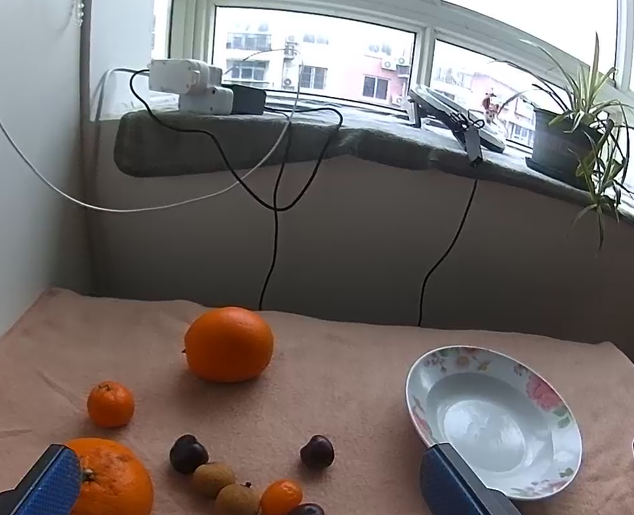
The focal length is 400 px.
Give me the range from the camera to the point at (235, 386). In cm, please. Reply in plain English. Looks like 32.0 cm.
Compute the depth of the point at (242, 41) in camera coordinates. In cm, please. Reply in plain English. About 114.1 cm from the camera.
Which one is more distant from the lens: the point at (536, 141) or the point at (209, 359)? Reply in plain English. The point at (536, 141) is the more distant one.
